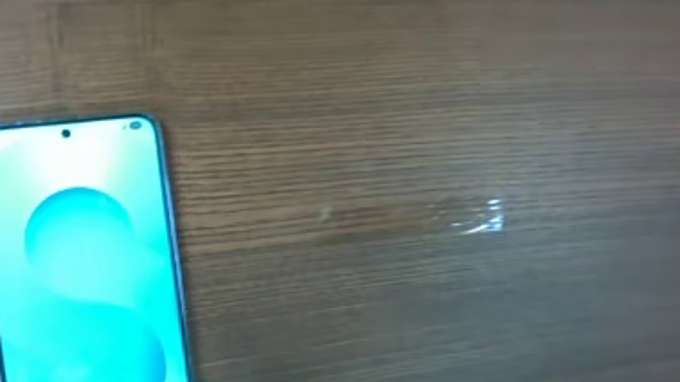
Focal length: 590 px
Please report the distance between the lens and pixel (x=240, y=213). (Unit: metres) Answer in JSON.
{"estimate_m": 0.237}
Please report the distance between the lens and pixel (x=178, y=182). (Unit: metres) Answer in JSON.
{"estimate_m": 0.229}
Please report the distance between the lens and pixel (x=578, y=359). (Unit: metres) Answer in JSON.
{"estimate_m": 0.298}
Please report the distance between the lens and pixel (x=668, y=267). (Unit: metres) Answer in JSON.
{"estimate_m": 0.322}
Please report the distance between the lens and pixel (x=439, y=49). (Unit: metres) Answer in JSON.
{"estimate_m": 0.277}
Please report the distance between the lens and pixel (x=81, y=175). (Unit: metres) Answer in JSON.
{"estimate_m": 0.208}
